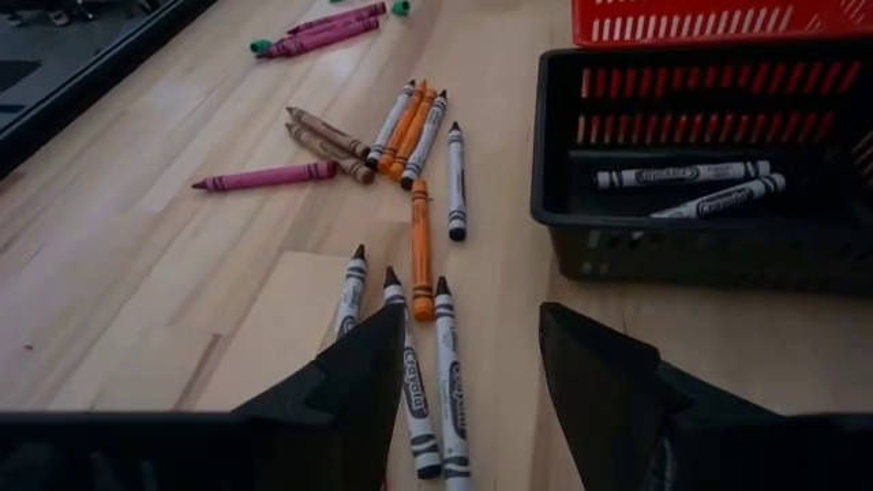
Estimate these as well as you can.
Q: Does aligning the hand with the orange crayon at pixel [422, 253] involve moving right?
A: No
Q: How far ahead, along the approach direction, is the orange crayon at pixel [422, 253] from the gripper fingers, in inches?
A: 3.9
